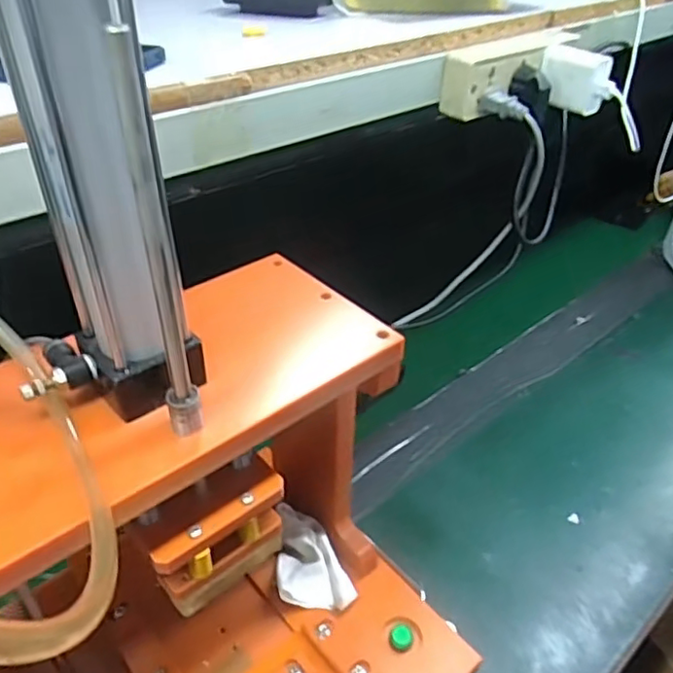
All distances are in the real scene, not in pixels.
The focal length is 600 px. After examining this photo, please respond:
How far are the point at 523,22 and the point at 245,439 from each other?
1.710 feet

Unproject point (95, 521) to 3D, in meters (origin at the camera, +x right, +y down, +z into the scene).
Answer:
(-0.090, 0.070, 0.225)

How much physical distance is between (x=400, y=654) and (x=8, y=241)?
0.37 metres

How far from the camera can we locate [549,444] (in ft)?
2.46

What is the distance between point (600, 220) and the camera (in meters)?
1.35

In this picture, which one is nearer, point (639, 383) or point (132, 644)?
point (132, 644)

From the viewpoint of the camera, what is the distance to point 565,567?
62.7cm

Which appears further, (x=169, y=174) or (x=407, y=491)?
(x=407, y=491)

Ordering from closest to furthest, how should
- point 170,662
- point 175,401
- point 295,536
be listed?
point 175,401 → point 170,662 → point 295,536

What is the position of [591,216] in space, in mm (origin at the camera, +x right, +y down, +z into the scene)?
(577, -272, 1358)

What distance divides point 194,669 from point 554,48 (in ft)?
2.00

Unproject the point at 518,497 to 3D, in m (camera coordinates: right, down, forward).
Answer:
(0.207, 0.182, 0.681)

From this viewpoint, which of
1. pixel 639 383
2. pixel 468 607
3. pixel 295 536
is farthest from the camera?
pixel 639 383

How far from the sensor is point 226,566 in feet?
1.03

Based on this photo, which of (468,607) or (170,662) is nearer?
(170,662)

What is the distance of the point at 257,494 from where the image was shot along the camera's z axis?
0.31m

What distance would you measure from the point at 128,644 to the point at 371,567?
180 mm

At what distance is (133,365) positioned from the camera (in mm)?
271

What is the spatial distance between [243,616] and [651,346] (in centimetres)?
77.4

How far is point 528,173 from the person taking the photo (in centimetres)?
57.6

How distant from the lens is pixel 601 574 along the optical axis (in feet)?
2.03

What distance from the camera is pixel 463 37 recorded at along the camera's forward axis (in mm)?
542

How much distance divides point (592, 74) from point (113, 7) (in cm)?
49.4
